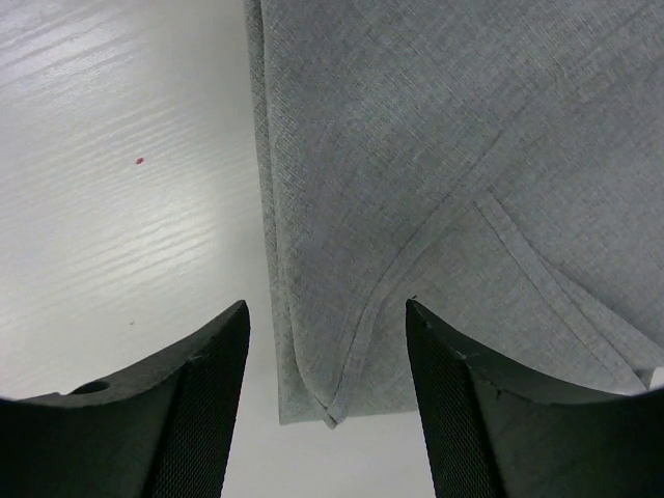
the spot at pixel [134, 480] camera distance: 0.064m
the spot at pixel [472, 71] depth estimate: 0.182m
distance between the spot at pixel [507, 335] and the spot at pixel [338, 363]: 0.104m
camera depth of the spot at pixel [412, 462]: 0.275m
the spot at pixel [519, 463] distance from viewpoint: 0.064m
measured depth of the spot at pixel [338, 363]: 0.233m
